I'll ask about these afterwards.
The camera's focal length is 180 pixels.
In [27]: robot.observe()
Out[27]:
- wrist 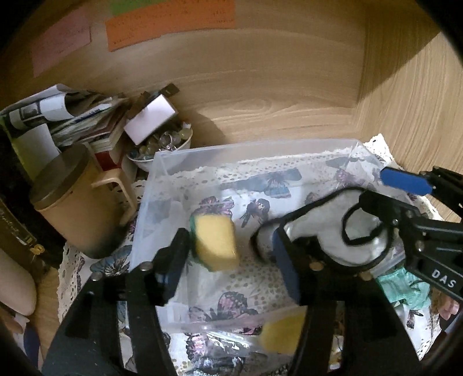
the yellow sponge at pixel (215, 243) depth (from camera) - 113 millimeters
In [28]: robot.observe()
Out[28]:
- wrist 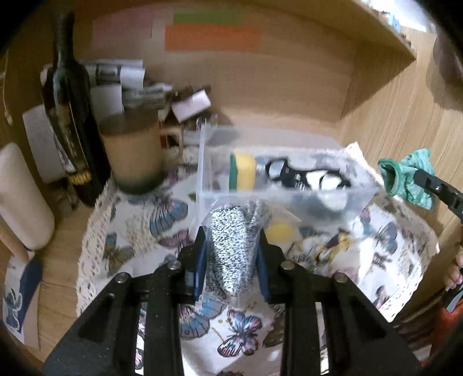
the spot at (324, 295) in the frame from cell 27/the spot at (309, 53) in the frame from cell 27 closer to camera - The spot at (324, 295) in the frame from cell 27
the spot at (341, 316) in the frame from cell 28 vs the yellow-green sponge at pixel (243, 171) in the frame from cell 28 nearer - The spot at (341, 316) in the frame from cell 28
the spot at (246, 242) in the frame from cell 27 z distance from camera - 177 millimeters
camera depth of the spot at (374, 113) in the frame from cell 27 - 285 millimeters
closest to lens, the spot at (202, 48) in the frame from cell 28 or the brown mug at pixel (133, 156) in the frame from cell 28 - The brown mug at pixel (133, 156) in the frame from cell 28
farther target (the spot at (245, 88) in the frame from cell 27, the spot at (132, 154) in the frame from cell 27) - The spot at (245, 88) in the frame from cell 27
